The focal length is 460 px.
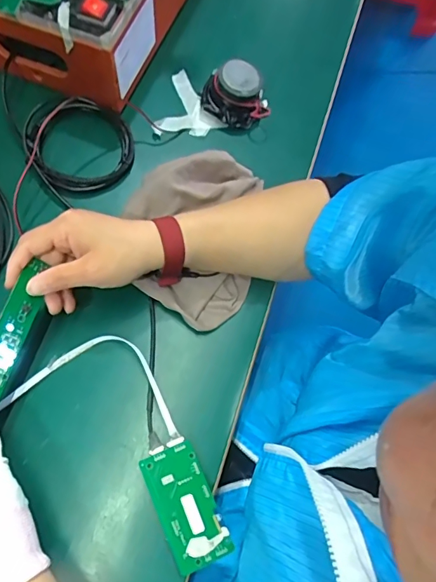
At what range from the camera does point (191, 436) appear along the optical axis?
1.298 feet

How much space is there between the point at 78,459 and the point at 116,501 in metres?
0.049

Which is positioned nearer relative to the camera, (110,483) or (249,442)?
(110,483)

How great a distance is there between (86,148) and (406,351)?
376 mm

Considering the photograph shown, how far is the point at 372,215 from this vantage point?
353mm

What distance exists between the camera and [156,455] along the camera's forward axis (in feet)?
1.253

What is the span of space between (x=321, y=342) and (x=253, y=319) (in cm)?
13.3

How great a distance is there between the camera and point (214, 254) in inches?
16.43

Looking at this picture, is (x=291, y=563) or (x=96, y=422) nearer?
(x=291, y=563)

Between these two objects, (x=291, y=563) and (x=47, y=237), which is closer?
(x=291, y=563)

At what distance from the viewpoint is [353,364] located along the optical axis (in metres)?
0.329

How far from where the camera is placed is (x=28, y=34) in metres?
0.453

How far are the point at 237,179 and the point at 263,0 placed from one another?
36.4cm

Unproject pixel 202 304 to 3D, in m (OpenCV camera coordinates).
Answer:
(-0.015, 0.013, 0.440)

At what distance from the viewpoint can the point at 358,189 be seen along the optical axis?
1.308 ft

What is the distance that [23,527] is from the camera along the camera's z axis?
31.1 centimetres

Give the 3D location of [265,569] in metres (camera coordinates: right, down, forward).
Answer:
(0.029, 0.170, 0.275)

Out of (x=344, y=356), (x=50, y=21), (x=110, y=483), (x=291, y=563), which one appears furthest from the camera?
(x=50, y=21)

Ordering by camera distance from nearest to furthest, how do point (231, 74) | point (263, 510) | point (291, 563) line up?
1. point (291, 563)
2. point (263, 510)
3. point (231, 74)

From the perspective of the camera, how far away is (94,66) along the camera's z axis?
0.461m

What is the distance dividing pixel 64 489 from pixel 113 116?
1.248 ft

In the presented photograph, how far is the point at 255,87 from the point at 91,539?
0.458 meters

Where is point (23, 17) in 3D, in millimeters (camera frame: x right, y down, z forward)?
(-186, -260, 442)
